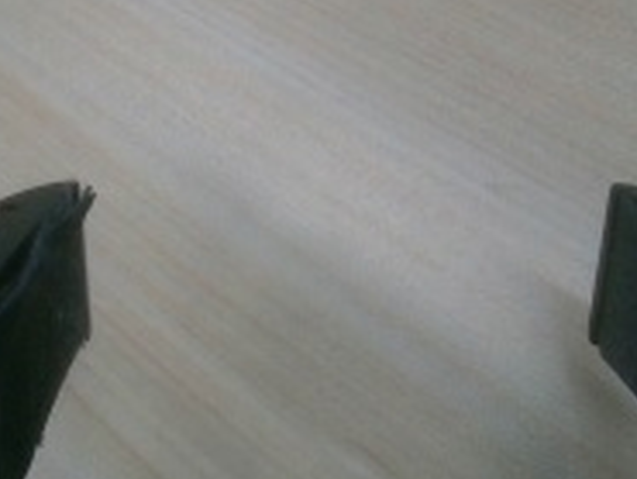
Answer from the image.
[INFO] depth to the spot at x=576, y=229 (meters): 0.13
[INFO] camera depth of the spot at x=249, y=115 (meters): 0.14
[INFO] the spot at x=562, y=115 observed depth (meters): 0.13
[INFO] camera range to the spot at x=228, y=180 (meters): 0.14
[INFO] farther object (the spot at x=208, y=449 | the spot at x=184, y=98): spot at x=184, y=98
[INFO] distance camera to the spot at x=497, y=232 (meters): 0.13
